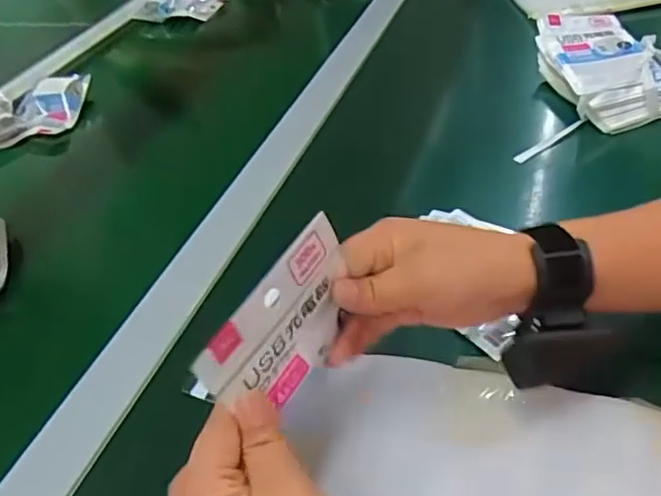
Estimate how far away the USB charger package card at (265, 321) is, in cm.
29.1
